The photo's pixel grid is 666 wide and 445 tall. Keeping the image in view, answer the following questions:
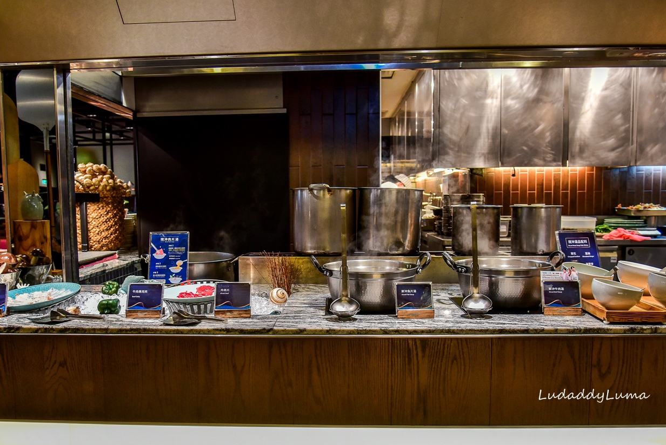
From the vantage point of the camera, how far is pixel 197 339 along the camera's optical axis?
1.39 meters

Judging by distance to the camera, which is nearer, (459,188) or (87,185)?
(87,185)

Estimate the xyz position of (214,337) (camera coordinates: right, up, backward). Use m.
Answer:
(-0.42, -0.41, -1.39)

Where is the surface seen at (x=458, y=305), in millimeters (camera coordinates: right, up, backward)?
(526, -348, -1625)

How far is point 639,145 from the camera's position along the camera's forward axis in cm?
413

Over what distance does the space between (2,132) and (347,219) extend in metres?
1.82

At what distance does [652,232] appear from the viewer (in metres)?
4.08

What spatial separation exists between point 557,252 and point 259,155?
242cm

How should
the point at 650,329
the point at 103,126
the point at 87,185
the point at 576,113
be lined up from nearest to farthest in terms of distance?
the point at 650,329, the point at 87,185, the point at 576,113, the point at 103,126

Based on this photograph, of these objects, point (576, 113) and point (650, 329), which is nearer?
point (650, 329)

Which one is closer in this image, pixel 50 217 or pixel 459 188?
pixel 50 217

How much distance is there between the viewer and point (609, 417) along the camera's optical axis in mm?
1350

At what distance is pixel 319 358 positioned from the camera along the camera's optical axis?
4.52ft

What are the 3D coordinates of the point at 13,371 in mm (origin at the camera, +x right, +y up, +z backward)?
(-1173, -546, -1444)

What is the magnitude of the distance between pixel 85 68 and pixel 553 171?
4.83 m

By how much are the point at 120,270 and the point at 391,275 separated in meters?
2.39

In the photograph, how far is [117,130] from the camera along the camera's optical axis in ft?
28.9

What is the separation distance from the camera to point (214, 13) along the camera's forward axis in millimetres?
1697

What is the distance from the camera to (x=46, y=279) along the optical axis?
6.37ft

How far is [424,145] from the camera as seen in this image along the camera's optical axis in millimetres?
4477

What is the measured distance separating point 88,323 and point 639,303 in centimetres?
203

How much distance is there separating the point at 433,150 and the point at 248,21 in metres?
2.84

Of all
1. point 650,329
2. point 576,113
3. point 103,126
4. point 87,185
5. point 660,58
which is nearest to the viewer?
point 650,329
